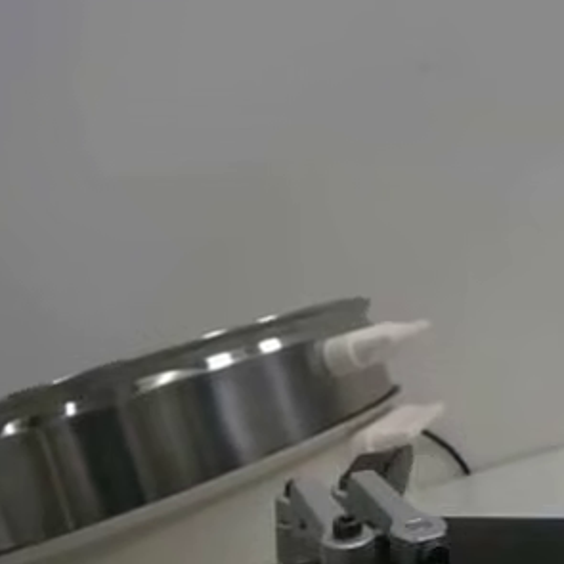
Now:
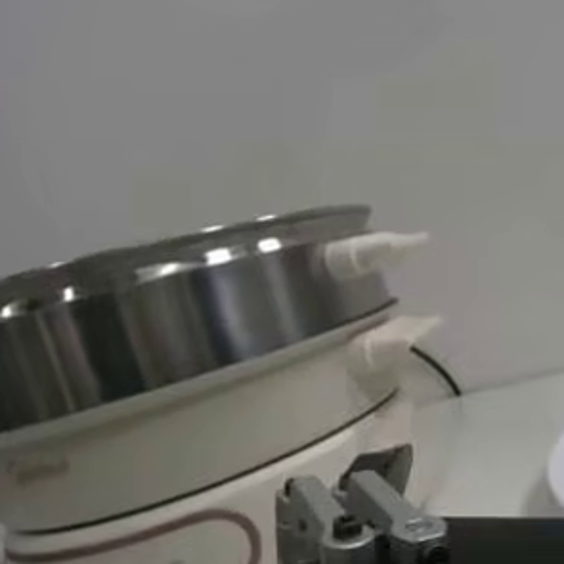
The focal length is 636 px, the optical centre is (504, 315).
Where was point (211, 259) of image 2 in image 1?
[211, 364]
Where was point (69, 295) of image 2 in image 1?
[71, 410]
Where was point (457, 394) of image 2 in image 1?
[467, 473]
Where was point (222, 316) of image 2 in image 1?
[224, 421]
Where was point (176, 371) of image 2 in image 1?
[178, 481]
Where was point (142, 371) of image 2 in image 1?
[143, 483]
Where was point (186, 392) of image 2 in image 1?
[187, 502]
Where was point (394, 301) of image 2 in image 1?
[397, 389]
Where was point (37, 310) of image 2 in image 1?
[38, 427]
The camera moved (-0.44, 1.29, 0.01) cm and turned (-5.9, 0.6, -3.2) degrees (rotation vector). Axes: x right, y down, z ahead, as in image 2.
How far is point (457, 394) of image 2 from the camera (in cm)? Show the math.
Same point in image 1: (467, 473)
Lens distortion: small
Without the rotation = (467, 473) rotated by (5.9, -0.6, 3.2) degrees = (454, 403)
Parallax in y = 403 − 394 = 9 px, too small to triangulate
Depth by eye ≈ 76.5 cm
